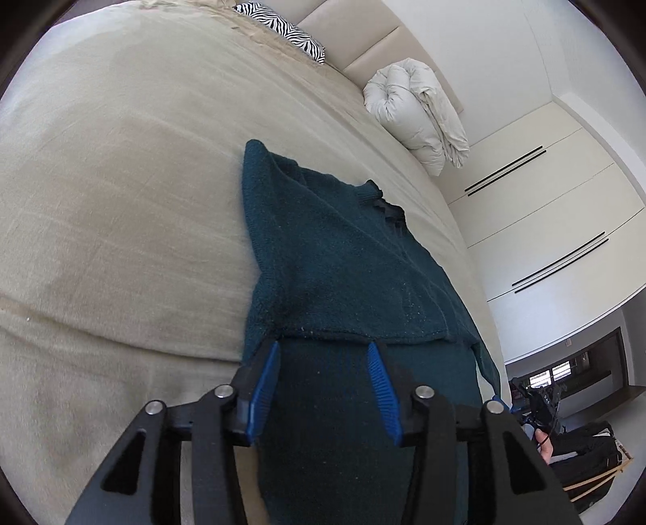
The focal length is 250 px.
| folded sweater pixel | x=343, y=263 |
